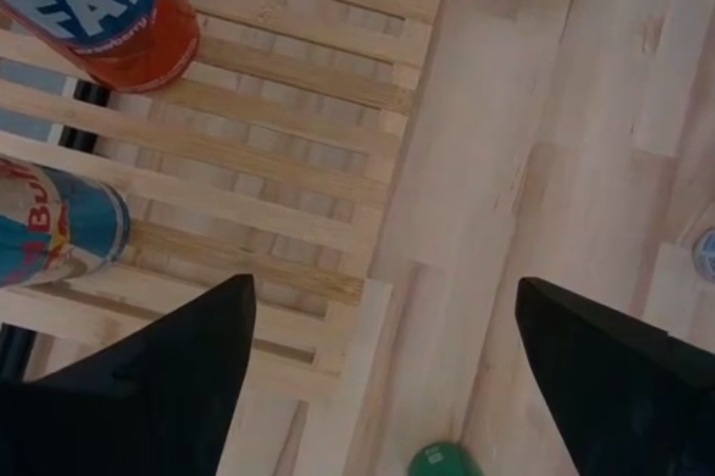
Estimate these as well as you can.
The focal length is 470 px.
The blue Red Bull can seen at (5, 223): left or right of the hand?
left
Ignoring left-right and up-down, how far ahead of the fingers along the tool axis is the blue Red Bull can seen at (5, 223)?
0.045 metres
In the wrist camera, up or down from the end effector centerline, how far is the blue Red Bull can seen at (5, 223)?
up: 0.003 metres
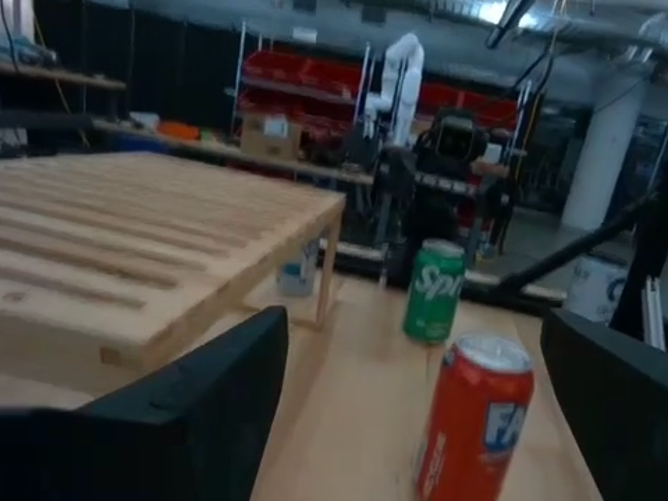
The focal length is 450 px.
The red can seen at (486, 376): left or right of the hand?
right
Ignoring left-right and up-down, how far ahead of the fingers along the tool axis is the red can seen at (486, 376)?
0.148 metres
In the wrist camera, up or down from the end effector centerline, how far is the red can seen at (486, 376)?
down: 0.115 metres
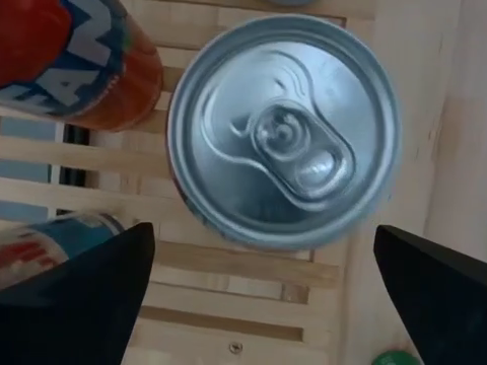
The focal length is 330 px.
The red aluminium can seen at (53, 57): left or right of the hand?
left
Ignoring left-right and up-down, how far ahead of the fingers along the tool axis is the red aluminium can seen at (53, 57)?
0.012 metres
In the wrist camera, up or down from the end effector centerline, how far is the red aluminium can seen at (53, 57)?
up: 0.058 metres
